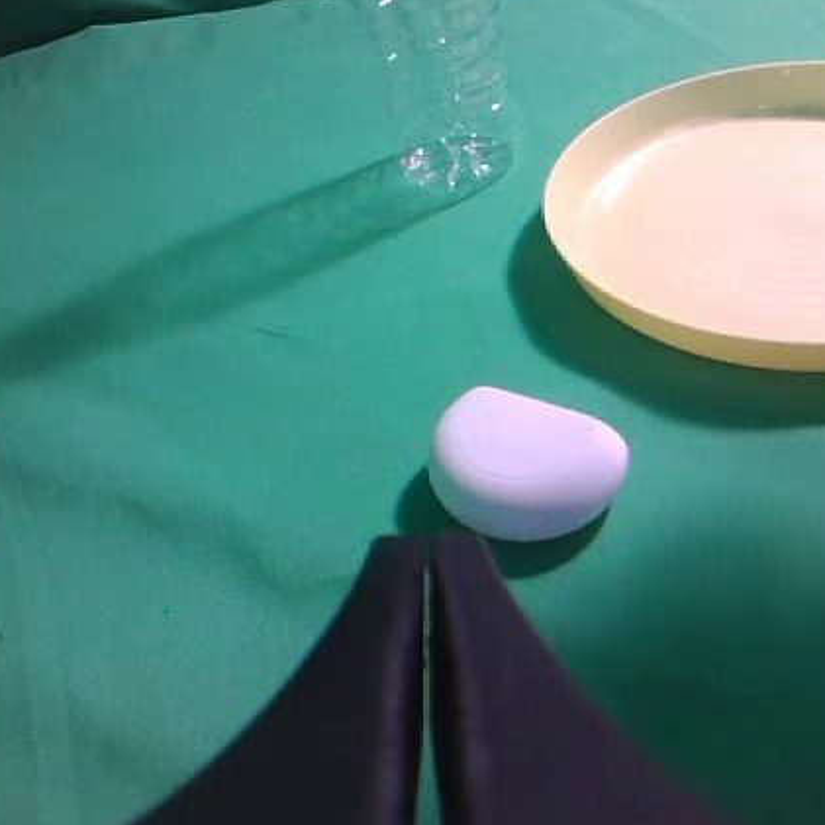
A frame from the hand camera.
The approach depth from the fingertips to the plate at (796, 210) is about 25.9 cm.
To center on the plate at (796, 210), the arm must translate right.
